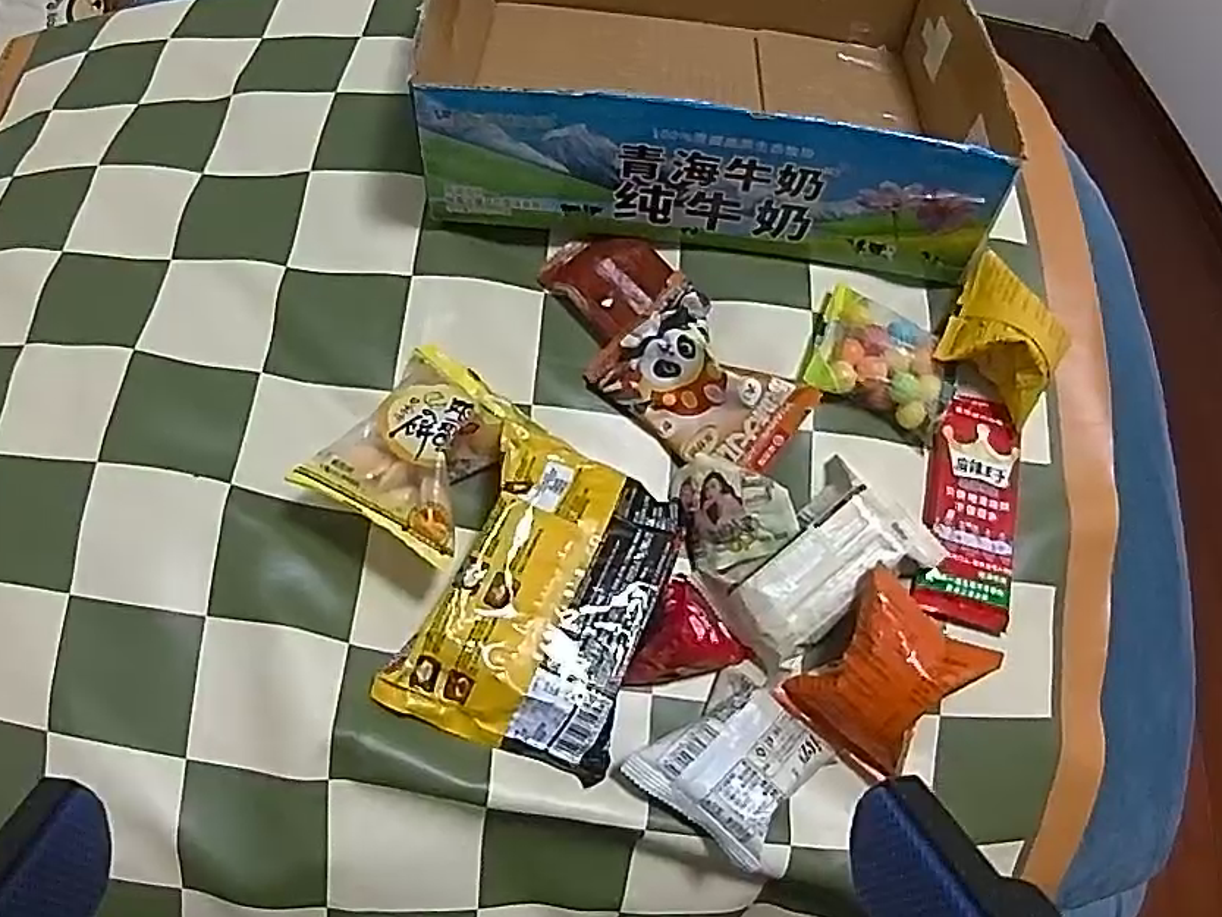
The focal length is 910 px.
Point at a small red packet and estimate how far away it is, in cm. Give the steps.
Location: (679, 647)
Edge pixels: (624, 685), (714, 613)
Span in the image = sqrt((714 - 624)^2 + (685 - 613)^2) = 115 px
True span ≈ 6.9 cm
Depth = focal length * true span / span in the image = 910 * 6.9 / 115 = 54.6 cm
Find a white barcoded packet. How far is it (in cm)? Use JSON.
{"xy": [731, 765], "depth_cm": 50.2}
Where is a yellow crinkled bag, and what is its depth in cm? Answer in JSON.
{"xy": [1002, 324], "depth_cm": 52.6}
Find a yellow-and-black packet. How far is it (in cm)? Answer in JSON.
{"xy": [540, 633], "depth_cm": 50.5}
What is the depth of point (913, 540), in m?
0.532
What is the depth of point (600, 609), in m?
0.516
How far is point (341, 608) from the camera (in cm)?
53.2
